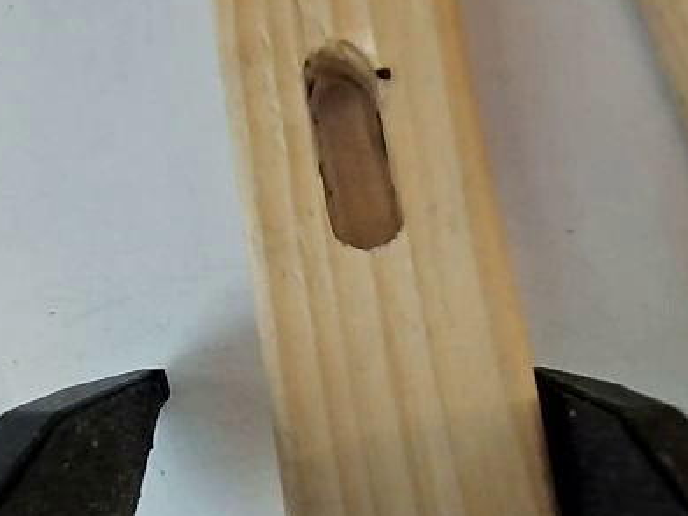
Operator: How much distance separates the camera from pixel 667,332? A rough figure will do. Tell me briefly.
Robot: Measured from the camera, pixel 667,332 is 0.11 m away.
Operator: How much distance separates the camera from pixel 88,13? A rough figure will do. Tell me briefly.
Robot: Measured from the camera, pixel 88,13 is 0.12 m away.
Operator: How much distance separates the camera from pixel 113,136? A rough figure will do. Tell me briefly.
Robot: Measured from the camera, pixel 113,136 is 0.12 m away.
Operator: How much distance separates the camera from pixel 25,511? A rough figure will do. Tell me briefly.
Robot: Measured from the camera, pixel 25,511 is 0.06 m away.
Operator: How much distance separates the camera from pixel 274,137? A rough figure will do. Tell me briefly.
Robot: Measured from the camera, pixel 274,137 is 0.09 m away.
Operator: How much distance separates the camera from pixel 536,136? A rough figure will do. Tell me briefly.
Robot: Measured from the camera, pixel 536,136 is 0.12 m away.
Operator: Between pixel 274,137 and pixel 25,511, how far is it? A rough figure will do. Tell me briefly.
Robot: The vector from pixel 25,511 to pixel 274,137 has a length of 0.07 m.
